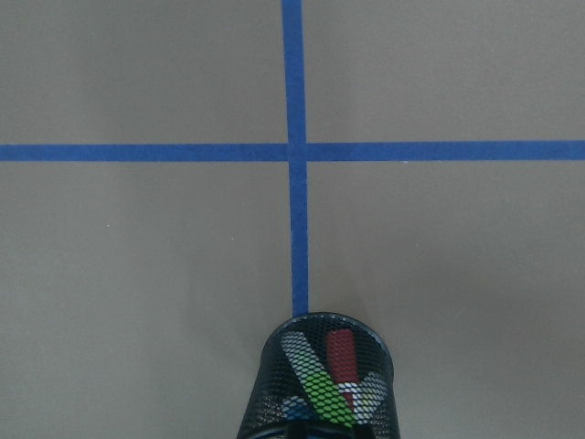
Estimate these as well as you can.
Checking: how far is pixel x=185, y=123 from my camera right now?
Looking through the camera, pixel x=185, y=123 is about 0.235 metres away.
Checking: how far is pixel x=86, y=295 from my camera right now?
Looking through the camera, pixel x=86, y=295 is about 0.275 metres away.
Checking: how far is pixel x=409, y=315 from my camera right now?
Looking through the camera, pixel x=409, y=315 is about 0.248 metres away.
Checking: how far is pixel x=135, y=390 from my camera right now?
Looking through the camera, pixel x=135, y=390 is about 0.291 metres away.
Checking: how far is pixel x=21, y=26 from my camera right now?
Looking through the camera, pixel x=21, y=26 is about 0.232 metres away.
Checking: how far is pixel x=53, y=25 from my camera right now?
Looking through the camera, pixel x=53, y=25 is about 0.229 metres away.
